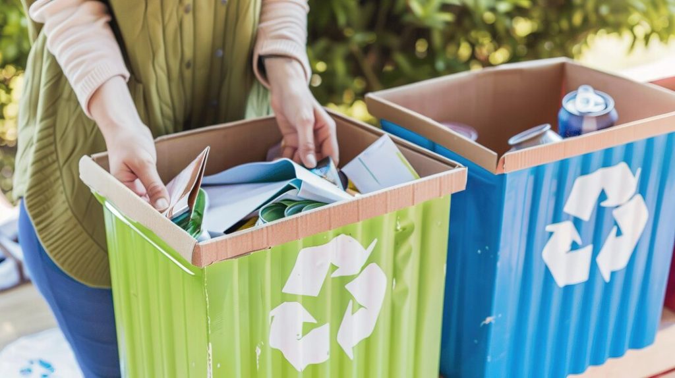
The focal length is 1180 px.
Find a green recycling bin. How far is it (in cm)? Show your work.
Location: (280, 272)
Opposite edges: (113, 274), (445, 269)
Span in pixels = sqrt((445 - 113)^2 + (274 - 269)^2) = 332 px
Physical span: about 37.8 cm
Distance = focal length * physical span / span in pixels = 1180 * 37.8 / 332 = 134.3 cm
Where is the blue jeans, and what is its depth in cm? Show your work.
Location: (73, 307)
Opposite edges: (19, 214), (117, 376)
Span in pixels = sqrt((117 - 19)^2 + (376 - 214)^2) = 189 px
Physical span: about 25.8 cm
Distance = focal length * physical span / span in pixels = 1180 * 25.8 / 189 = 161.1 cm
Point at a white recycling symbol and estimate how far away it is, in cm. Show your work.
Location: (312, 286)
Opposite edges: (288, 361), (373, 240)
Span in pixels = sqrt((373 - 288)^2 + (361 - 240)^2) = 148 px
Physical span: about 16.7 cm
Distance = focal length * physical span / span in pixels = 1180 * 16.7 / 148 = 133.1 cm
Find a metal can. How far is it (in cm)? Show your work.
Location: (586, 112)
Opposite edges: (557, 122), (614, 103)
Span in pixels = sqrt((614 - 557)^2 + (122 - 103)^2) = 60 px
Physical span: about 8.1 cm
Distance = focal length * physical span / span in pixels = 1180 * 8.1 / 60 = 159.3 cm
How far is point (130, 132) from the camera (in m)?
1.381
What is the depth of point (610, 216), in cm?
153.9
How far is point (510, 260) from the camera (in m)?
1.471
